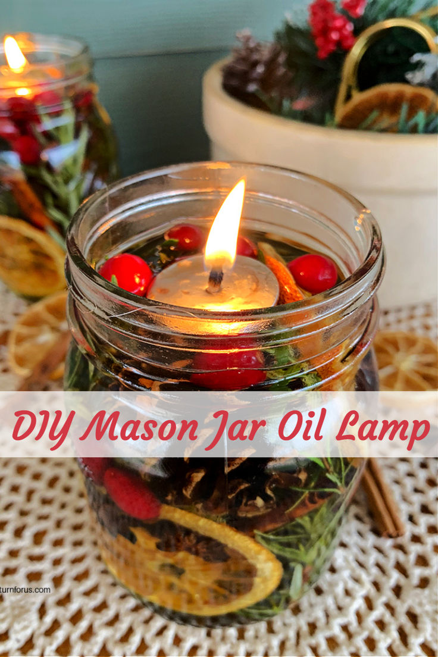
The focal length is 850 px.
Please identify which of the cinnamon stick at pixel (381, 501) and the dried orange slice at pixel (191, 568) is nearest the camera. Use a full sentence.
Comparing how far the cinnamon stick at pixel (381, 501) and the dried orange slice at pixel (191, 568) are from the camera, the nearer is the dried orange slice.
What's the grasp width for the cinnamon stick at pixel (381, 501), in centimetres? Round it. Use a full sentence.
To grasp the cinnamon stick at pixel (381, 501), the gripper must open about 1 cm.
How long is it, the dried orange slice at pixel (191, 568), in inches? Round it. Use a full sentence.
The longest visible dimension of the dried orange slice at pixel (191, 568) is 2 in.
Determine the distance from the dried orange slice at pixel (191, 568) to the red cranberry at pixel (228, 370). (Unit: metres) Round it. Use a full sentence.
distance from the dried orange slice at pixel (191, 568) to the red cranberry at pixel (228, 370) is roughly 0.07 m
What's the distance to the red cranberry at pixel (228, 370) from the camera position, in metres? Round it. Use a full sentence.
Along the camera's viewing axis, the red cranberry at pixel (228, 370) is 0.23 m out.
